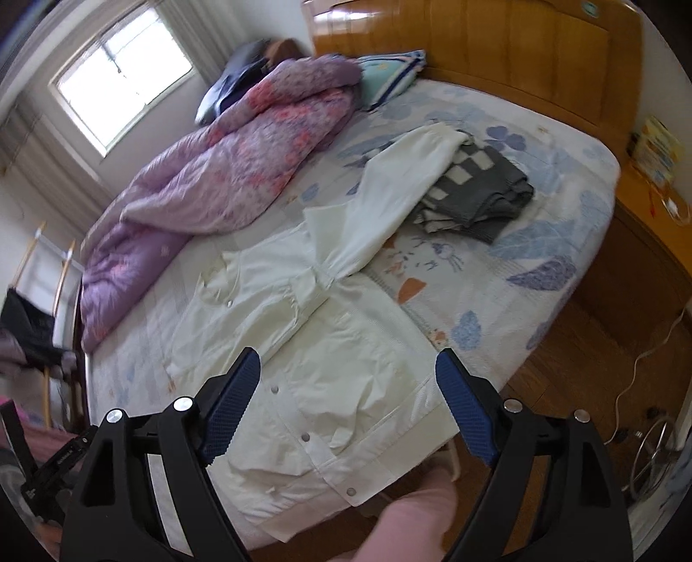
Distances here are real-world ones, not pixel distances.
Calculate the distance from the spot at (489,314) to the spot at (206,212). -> about 33.2 inches
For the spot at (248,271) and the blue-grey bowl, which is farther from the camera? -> not visible
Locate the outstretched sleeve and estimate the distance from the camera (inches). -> (402,182), 21.1 inches
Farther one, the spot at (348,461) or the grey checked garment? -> the grey checked garment
